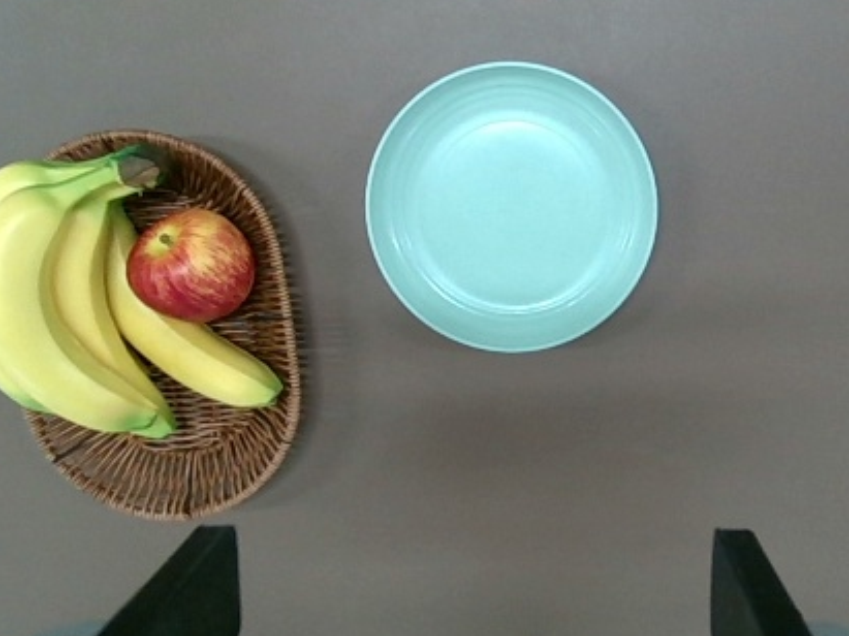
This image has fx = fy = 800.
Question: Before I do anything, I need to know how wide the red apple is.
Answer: 8.0 centimetres

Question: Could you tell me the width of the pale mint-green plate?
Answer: 19.6 centimetres

